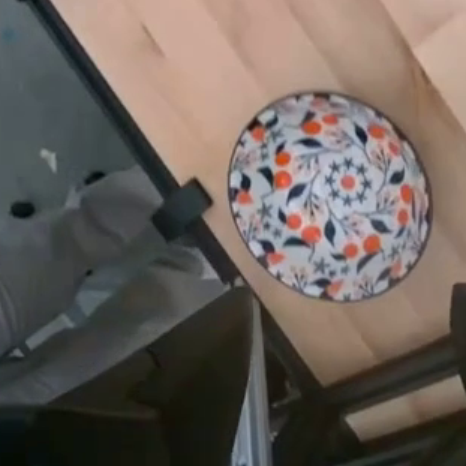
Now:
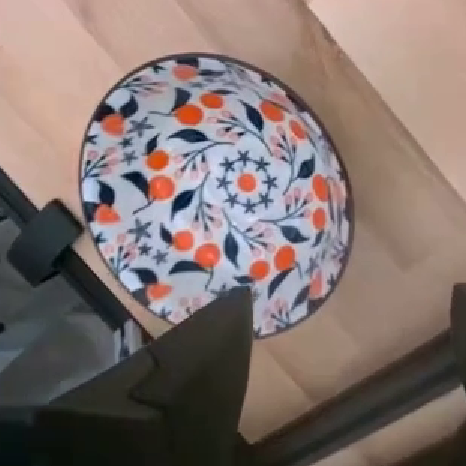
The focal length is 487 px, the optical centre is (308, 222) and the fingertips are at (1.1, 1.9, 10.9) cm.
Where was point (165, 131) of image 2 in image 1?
[291, 138]
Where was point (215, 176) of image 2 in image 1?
[323, 174]
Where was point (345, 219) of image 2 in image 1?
[425, 221]
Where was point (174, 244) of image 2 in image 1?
[287, 224]
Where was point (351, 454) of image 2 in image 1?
[402, 404]
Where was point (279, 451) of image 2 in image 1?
[342, 395]
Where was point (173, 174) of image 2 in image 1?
[292, 170]
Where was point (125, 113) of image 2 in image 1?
[268, 126]
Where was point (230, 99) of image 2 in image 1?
[344, 120]
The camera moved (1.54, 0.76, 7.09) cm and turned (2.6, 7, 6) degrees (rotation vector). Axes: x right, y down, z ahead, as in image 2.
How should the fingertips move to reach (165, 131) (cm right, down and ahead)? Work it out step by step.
Same point in image 1: (291, 138)
Lens distortion: small
Without the rotation = (291, 138) rotated by (-2.6, -7, -6) degrees = (224, 165)
Shift in x = 224 - 165 = 59 px
Pixels from centre = 224 - 308 = -84 px
Depth = (focal length * move right - pixels from centre * move ahead) / shift = (487 * 1.54 - (-84) * 7.09) / 59 = (749.98 - (-595.56)) / 59 = 1345.54 / 59 = 22.8 cm
Right of the camera = (x - centre x) * depth / focal length = (165 - 308) * 22.8 / 487 = -6.7 cm
Down from the camera = (y - centre y) * depth / focal length = (131 - 222) * 22.8 / 487 = -4.3 cm
Offset = (right, down, depth) - fingertips = (-6.7, -4.3, 22.8) - (1.1, 1.9, 10.9) = (-7.8, -6.2, 11.9) cm
Between the fingers? no
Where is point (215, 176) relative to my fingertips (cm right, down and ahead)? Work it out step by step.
Same point in image 1: (323, 174)
Lens distortion: small
Without the rotation = (323, 174) rotated by (-2.6, -7, -6) degrees = (260, 198)
Shift in x = 260 - 215 = 45 px
Pixels from centre = 260 - 308 = -48 px
Depth = (focal length * move right - pixels from centre * move ahead) / shift = (487 * 1.54 - (-48) * 7.09) / 45 = (749.98 - (-340.32)) / 45 = 1090.3 / 45 = 24.2 cm
Right of the camera = (x - centre x) * depth / focal length = (215 - 308) * 24.2 / 487 = -4.6 cm
Down from the camera = (y - centre y) * depth / focal length = (176 - 222) * 24.2 / 487 = -2.3 cm
Offset = (right, down, depth) - fingertips = (-4.6, -2.3, 24.2) - (1.1, 1.9, 10.9) = (-5.7, -4.2, 13.3) cm
Between the fingers? no
